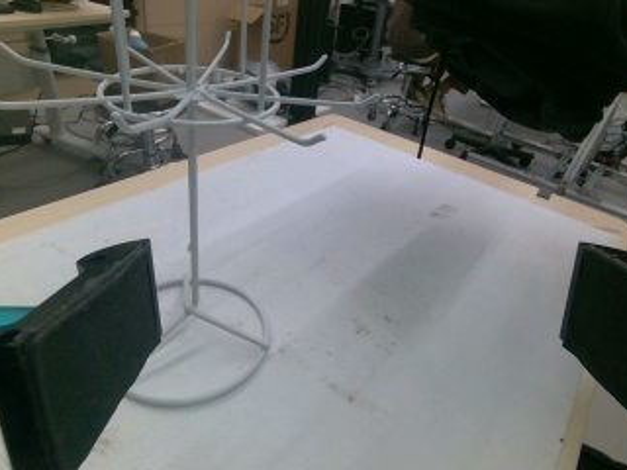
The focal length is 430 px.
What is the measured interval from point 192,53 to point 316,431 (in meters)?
0.259

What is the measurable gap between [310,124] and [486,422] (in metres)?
0.636

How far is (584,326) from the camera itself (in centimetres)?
7.8

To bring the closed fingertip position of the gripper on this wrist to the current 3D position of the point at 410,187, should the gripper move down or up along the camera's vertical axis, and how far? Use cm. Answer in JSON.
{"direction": "up", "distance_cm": 8.1}

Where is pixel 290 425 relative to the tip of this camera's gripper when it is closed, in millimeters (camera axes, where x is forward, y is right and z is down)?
(189, -27, 128)

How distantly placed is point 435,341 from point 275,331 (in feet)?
0.479

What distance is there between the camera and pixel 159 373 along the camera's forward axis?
1.067 feet

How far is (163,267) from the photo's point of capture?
0.427 meters

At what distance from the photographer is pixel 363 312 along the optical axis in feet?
1.335

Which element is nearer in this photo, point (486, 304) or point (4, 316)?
point (4, 316)

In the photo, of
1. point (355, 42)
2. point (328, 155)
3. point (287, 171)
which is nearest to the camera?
point (287, 171)

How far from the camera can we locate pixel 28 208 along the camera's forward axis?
154.5 cm

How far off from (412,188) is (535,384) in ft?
1.135

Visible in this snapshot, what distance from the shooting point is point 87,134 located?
6.678 feet

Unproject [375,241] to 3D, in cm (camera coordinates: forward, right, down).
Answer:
(51.0, 7.4, 0.8)

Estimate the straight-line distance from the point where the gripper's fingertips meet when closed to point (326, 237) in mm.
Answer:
392

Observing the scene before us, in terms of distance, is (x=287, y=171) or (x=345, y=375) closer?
(x=345, y=375)

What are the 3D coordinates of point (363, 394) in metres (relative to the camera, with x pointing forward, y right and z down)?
(0.330, 0.039, 0.124)

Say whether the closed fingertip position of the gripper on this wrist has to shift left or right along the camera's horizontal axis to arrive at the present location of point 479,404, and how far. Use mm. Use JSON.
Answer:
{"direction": "right", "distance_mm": 121}

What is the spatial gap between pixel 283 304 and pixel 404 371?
125 millimetres

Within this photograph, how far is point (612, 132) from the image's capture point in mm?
2668

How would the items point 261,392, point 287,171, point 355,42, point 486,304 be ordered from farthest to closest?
point 355,42 > point 287,171 > point 486,304 > point 261,392

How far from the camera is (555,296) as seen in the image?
1.517 ft

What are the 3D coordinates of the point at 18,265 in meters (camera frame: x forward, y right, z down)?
(0.404, -0.280, 0.029)

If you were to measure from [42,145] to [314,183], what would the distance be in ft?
6.151

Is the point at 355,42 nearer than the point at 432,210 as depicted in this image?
No

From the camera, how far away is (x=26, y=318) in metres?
0.058
